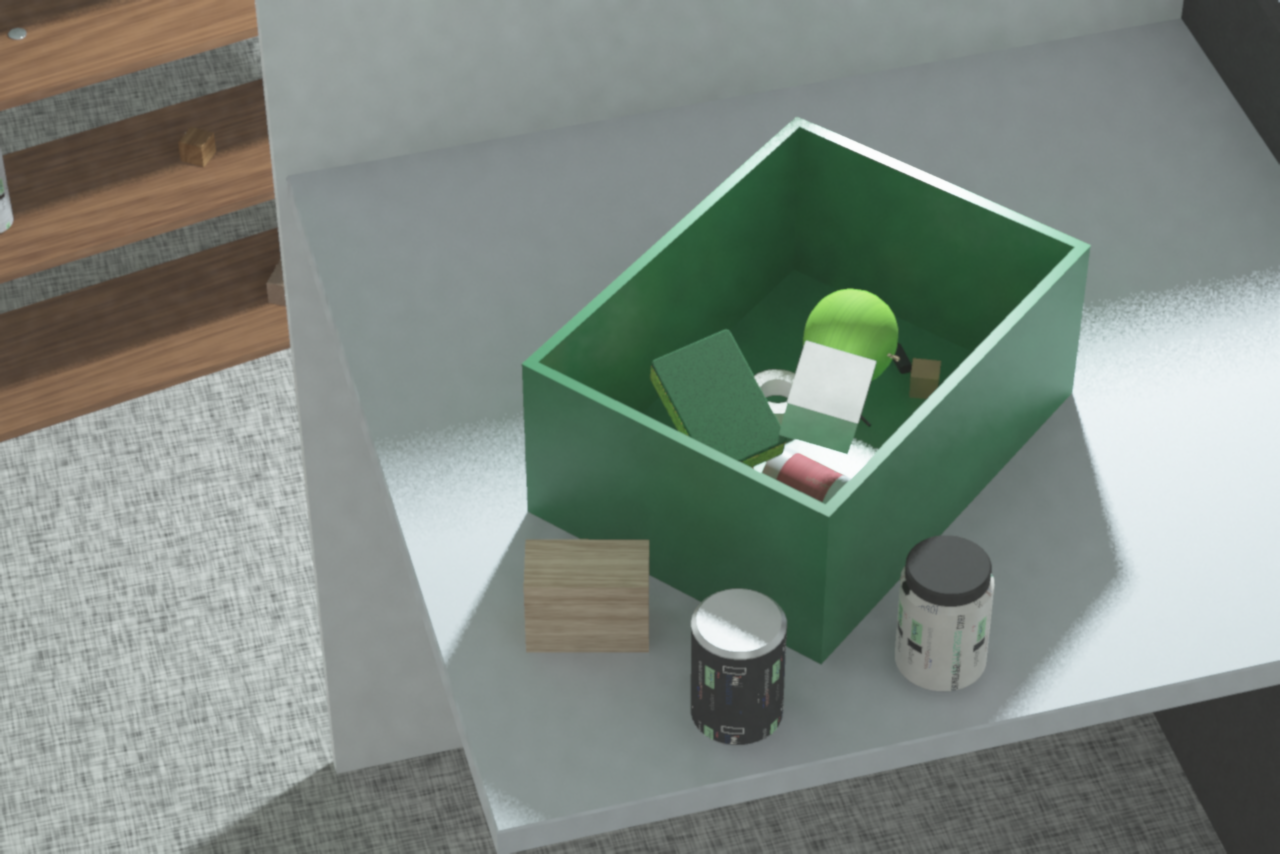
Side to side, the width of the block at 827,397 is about 6 cm.
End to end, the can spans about 13 cm.
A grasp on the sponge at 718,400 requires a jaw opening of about 8 cm.
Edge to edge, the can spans 7 cm.
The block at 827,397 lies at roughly 264 cm from the camera.
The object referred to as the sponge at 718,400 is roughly 12 cm long.
